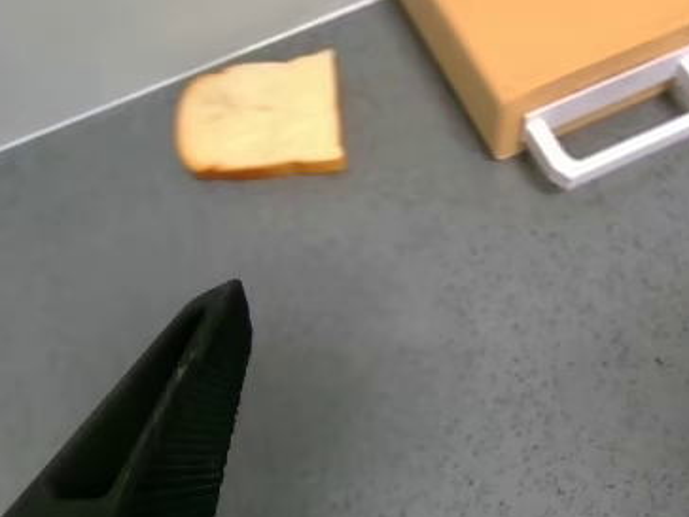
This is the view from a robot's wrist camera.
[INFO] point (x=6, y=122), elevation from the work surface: 0.020 meters.
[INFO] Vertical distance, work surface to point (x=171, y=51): 0.025 meters.
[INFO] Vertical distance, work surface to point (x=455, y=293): 0.000 meters.
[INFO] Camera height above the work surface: 0.424 meters.
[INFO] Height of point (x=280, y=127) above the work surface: 0.021 meters.
